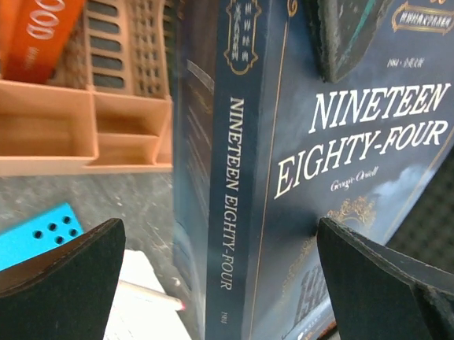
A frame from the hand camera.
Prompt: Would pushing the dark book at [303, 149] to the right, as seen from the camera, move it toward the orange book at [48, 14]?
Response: no

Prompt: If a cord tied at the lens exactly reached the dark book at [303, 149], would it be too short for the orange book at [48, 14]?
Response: yes

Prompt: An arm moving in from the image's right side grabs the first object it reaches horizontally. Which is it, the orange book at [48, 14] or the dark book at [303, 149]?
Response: the dark book

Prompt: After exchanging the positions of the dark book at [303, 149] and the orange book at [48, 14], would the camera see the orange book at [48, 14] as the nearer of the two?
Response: yes

